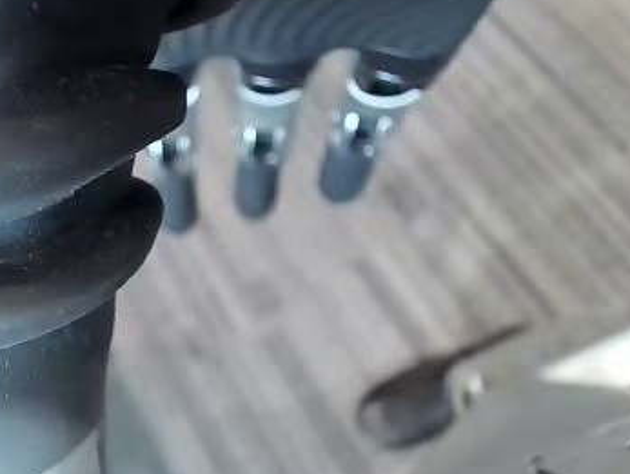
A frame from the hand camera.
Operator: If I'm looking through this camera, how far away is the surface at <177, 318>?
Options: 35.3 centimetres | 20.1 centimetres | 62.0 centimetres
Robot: 62.0 centimetres
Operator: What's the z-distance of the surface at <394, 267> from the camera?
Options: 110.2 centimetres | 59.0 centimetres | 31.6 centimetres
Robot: 59.0 centimetres
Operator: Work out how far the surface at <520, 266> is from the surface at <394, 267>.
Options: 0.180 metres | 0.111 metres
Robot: 0.111 metres
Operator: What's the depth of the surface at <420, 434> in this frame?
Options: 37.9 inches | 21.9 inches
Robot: 21.9 inches
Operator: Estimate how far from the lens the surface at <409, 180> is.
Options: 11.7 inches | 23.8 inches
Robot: 23.8 inches
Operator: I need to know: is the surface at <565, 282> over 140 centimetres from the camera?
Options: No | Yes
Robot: No
